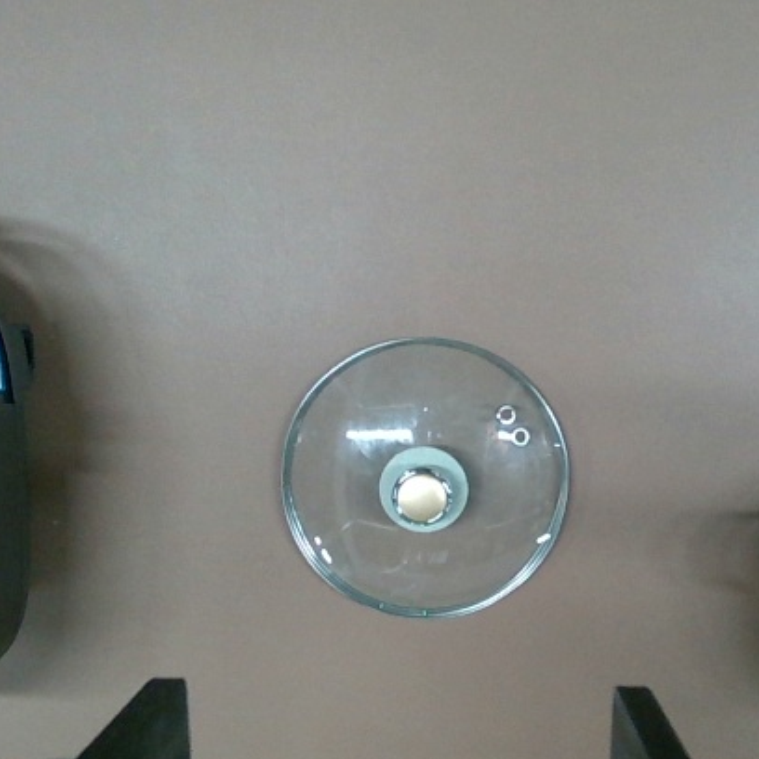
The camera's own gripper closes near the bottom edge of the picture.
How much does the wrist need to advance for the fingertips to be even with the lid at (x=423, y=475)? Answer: approx. 0.405 m
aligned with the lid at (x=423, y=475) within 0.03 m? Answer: yes
